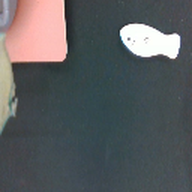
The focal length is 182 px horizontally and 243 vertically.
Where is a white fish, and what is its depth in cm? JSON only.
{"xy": [150, 41], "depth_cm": 28.6}
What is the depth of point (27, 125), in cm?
33.3
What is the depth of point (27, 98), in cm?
31.6
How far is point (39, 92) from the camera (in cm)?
31.3
